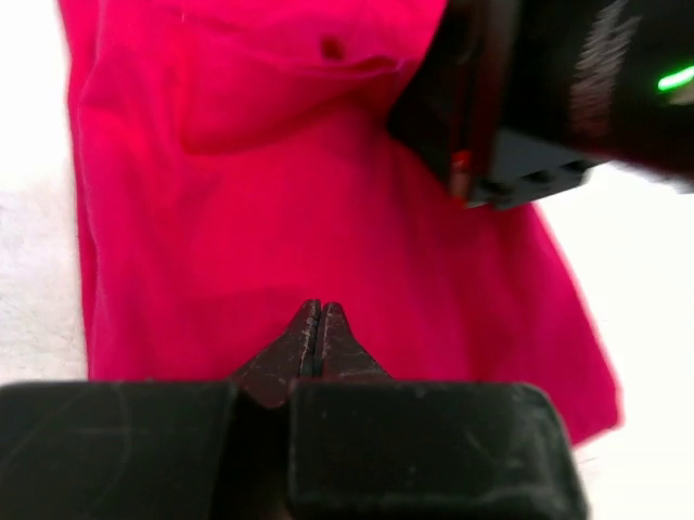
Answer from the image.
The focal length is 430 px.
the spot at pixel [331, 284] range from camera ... 177mm
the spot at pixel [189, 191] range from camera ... 168mm
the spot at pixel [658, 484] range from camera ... 230mm
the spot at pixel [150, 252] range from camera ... 158mm
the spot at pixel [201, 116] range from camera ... 174mm
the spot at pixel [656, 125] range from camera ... 93mm
